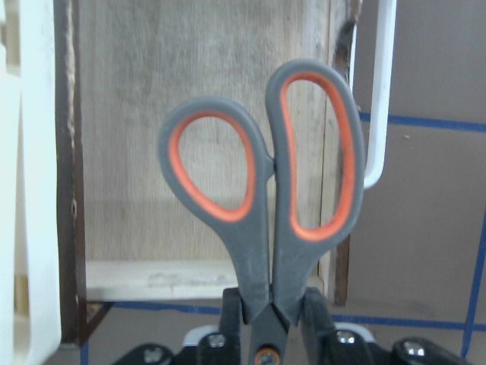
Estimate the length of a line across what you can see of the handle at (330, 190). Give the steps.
Actual span ≈ 3.5 cm
Edges: (276, 192), (362, 189)
Apparent span = √((362 − 276)² + (192 − 189)²) = 86 px
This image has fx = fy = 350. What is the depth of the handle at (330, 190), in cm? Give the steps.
Depth = focal length × actual span ÷ apparent span = 350 × 3.5 ÷ 86 = 14.2 cm
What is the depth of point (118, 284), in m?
0.241
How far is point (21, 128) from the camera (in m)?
0.168
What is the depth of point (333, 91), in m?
0.137
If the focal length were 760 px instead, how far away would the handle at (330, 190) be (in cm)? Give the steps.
Depth = focal length × actual span ÷ apparent span = 760 × 3.5 ÷ 86 = 30.9 cm
